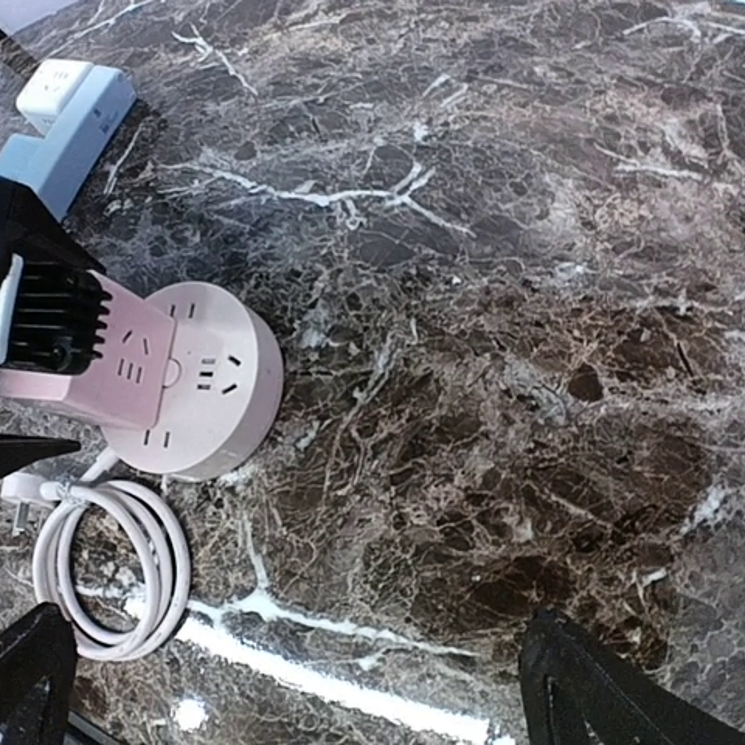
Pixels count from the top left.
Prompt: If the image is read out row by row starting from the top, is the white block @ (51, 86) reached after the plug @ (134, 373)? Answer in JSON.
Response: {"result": "no"}

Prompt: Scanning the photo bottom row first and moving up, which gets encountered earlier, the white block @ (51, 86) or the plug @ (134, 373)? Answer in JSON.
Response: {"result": "the plug"}

